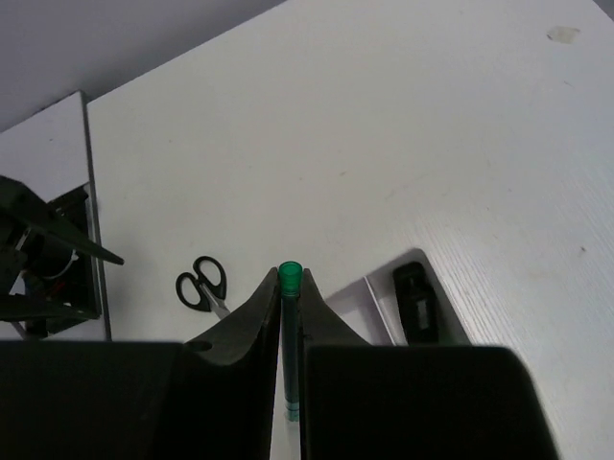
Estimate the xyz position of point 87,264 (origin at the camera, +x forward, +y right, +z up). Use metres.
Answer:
(0.507, -0.299, -0.039)

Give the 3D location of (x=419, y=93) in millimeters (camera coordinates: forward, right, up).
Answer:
(465, 140, 177)

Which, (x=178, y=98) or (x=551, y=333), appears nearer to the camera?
(x=551, y=333)

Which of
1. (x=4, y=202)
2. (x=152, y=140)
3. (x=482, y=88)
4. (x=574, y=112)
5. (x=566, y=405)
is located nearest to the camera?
(x=4, y=202)

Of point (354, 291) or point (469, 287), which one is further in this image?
point (469, 287)

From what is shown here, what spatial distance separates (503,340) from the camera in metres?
0.355

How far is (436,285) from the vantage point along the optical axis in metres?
0.272

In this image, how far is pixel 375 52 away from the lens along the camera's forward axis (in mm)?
503

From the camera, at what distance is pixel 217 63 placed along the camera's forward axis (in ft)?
1.894

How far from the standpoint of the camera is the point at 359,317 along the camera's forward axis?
15.55 inches

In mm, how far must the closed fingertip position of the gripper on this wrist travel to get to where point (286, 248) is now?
297

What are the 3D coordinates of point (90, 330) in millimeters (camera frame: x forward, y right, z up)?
(481, -280, -122)

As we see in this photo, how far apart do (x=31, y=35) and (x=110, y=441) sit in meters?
0.717

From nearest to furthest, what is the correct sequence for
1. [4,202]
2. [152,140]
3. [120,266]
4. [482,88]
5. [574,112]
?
1. [4,202]
2. [574,112]
3. [482,88]
4. [120,266]
5. [152,140]

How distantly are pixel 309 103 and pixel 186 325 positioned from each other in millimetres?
327

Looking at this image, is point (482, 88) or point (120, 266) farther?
point (120, 266)

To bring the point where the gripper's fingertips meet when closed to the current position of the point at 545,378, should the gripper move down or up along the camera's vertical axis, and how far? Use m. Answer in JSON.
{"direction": "down", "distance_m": 0.113}

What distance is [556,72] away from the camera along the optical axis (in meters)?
0.426

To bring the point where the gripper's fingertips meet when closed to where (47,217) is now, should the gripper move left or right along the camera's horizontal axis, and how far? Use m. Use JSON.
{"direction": "left", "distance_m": 0.207}

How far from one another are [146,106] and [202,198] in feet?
0.694

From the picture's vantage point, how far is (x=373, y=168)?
0.449 m

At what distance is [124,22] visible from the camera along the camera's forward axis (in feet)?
1.865

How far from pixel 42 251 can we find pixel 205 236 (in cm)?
20.2

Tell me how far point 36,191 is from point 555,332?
2.371 ft

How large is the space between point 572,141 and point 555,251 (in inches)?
4.97

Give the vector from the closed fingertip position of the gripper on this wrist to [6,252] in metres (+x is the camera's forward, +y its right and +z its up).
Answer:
(0.155, -0.241, 0.003)

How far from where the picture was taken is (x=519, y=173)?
401 millimetres
